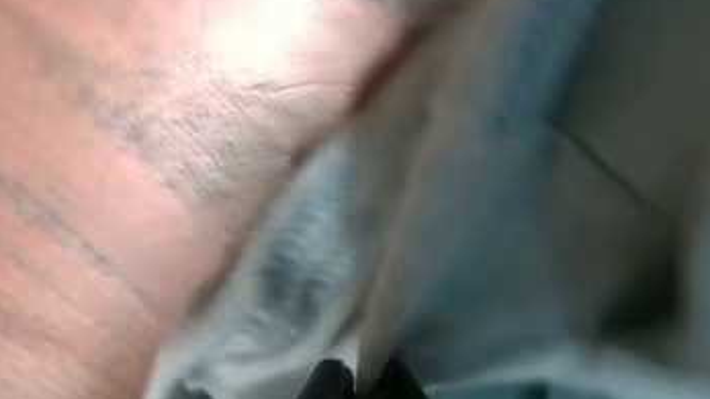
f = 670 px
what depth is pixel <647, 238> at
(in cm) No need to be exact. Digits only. 10
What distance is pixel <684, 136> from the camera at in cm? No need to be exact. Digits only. 10
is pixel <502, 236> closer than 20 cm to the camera Yes
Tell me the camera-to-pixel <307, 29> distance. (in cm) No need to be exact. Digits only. 10
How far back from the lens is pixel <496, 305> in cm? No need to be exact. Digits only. 11
